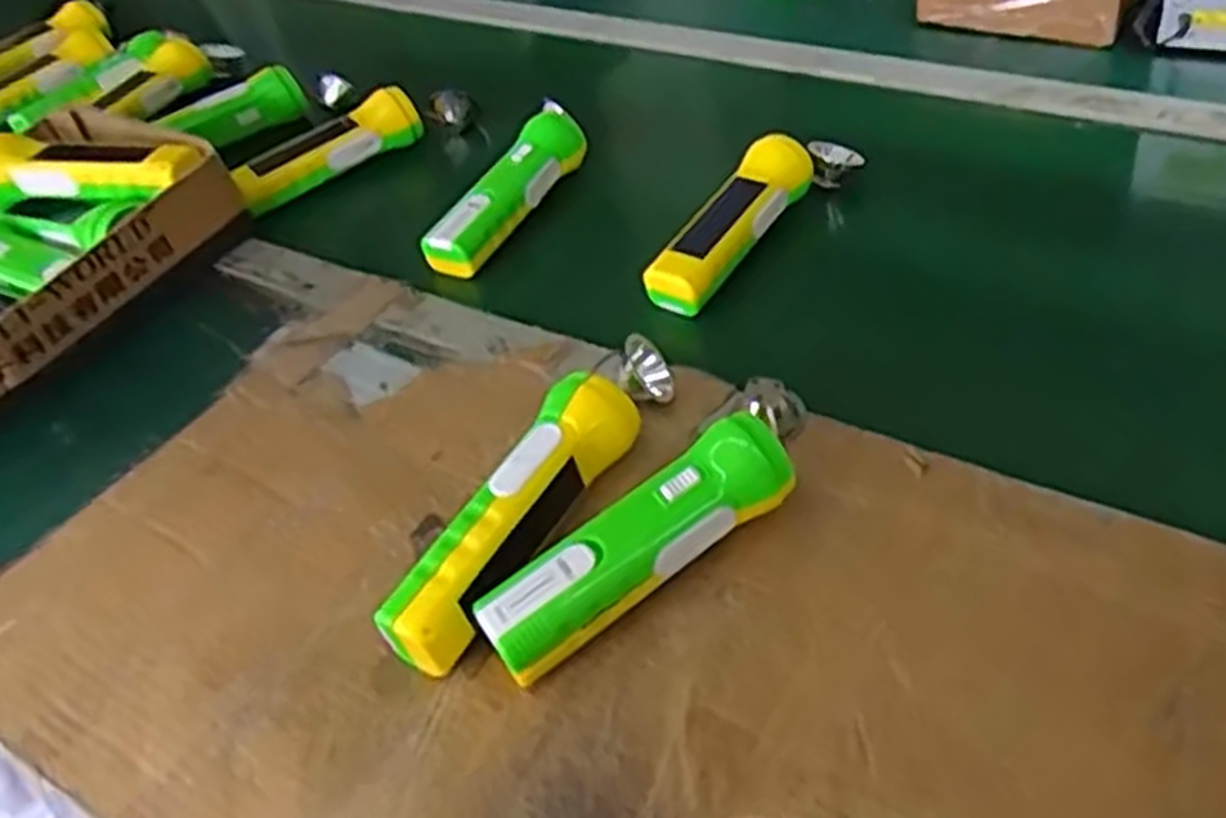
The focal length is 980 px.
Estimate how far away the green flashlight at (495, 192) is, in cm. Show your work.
Edges: (575, 119), (434, 270)
True size ≈ 16.3 cm
Apparent size = √((575 - 434)² + (270 - 119)²) = 207 px
Distance from the camera = focal length × true size / apparent size = 980 × 16.3 / 207 = 77.2 cm
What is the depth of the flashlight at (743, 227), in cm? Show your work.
Edges: (649, 301), (829, 141)
True size ≈ 17.6 cm
Apparent size = √((829 - 649)² + (301 - 141)²) = 241 px
Distance from the camera = focal length × true size / apparent size = 980 × 17.6 / 241 = 71.6 cm
